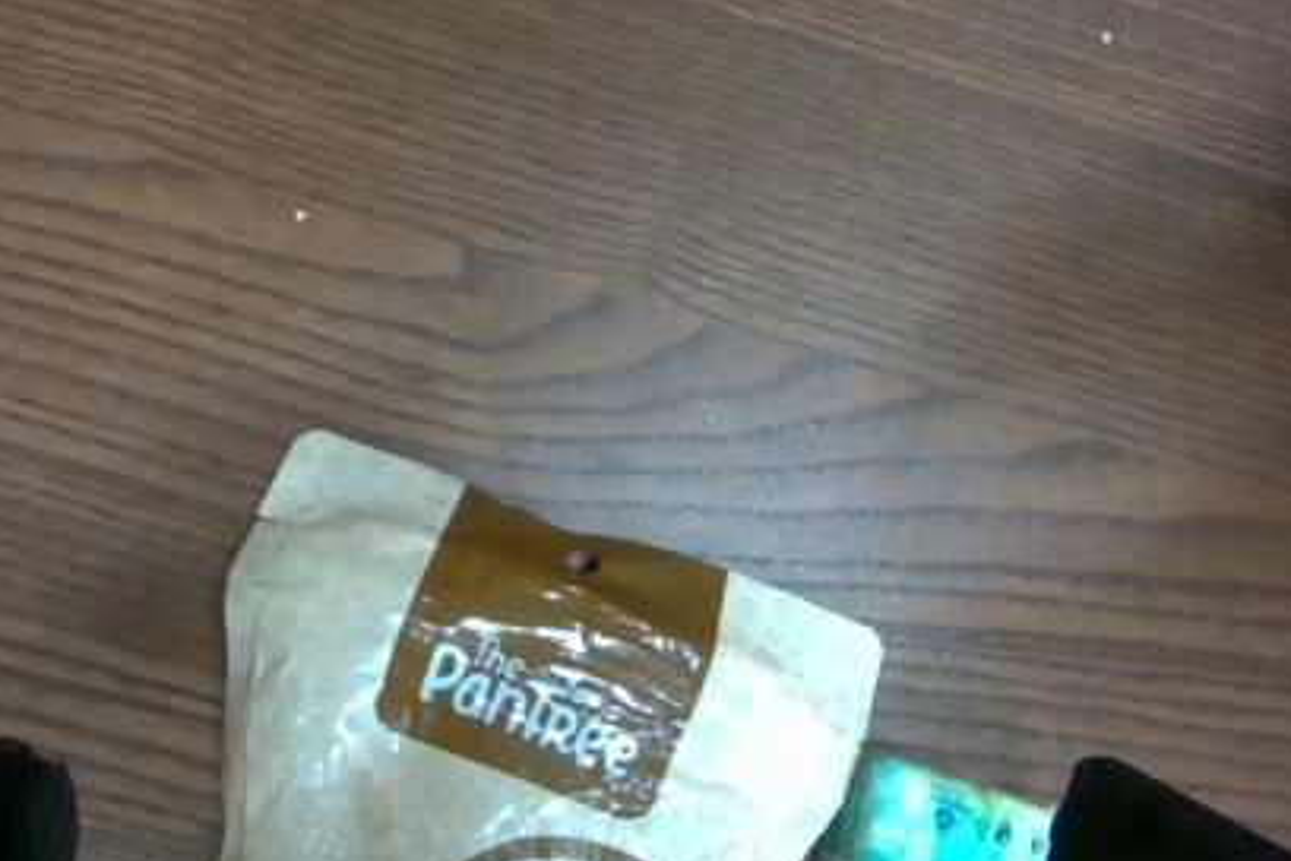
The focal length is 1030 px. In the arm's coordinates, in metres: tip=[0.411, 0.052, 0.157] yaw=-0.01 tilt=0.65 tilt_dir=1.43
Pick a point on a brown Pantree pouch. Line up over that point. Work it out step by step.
Brown Pantree pouch: pixel (545, 716)
Where the gripper would land: (485, 702)
Offset right in the image ≈ 0.013 m
Offset up in the image ≈ -0.004 m
Image right, in the arm's axes = (cos(yaw), sin(yaw)) = (cos(-0.01), sin(-0.01)) = (1.000, -0.010)
Image up, in the arm's axes = (-sin(yaw), cos(yaw)) = (0.010, 1.000)
Move = offset right × image right + offset up × image up = 0.013 × (1.000, -0.010) + (-0.004) × (0.010, 1.000) = (0.013, -0.004) m
Goal = tip + move = (0.411, 0.052) + (0.013, -0.004) = (0.424, 0.048) m
Distance to move = √(0.013² + (-0.004)²) = 0.014 m
Lined up to begin with (within 0.02 m)? 0.014 < 0.02, so yes
